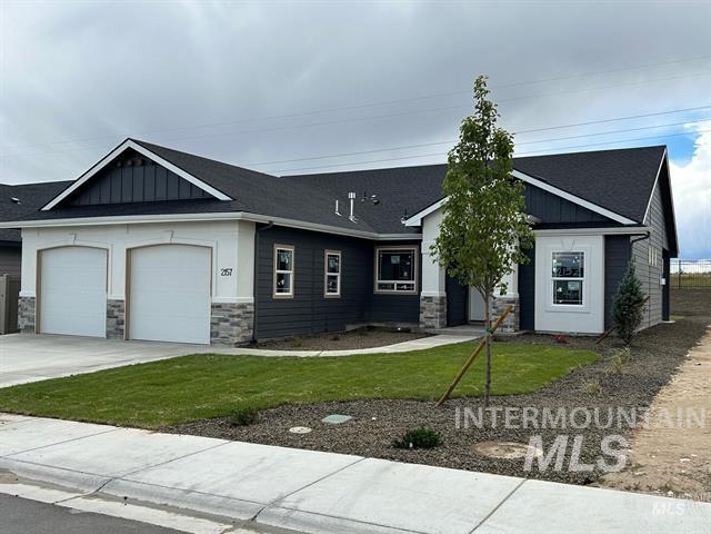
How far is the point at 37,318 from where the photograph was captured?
1944 centimetres

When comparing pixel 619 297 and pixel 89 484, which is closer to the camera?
pixel 89 484

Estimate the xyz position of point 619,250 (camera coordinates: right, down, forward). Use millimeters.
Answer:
(7316, -447, 18766)

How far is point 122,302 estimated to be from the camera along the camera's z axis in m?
17.8

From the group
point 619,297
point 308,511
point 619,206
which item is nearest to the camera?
point 308,511

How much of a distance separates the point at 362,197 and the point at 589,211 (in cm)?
885

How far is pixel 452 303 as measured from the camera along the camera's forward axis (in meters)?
20.8

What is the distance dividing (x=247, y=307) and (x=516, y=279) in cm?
787

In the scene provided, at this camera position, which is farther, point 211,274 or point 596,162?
point 596,162

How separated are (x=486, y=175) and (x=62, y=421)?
6.31 m

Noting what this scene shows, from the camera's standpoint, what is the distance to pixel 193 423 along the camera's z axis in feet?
27.7

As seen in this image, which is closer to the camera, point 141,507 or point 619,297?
point 141,507

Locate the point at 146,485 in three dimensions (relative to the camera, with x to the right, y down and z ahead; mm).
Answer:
(-1901, 1982, 6145)

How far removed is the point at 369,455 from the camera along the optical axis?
273 inches

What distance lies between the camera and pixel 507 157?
8727 millimetres

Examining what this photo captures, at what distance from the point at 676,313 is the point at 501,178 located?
28848 mm

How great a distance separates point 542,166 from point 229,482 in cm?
1935

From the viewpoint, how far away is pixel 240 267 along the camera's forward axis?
52.9 ft

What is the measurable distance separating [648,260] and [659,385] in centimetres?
1250

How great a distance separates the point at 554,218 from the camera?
19469 mm

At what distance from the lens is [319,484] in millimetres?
6008

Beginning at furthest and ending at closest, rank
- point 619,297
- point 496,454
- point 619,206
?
point 619,206, point 619,297, point 496,454

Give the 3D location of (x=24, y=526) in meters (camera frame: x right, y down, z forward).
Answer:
(-2.53, 1.99, 5.19)
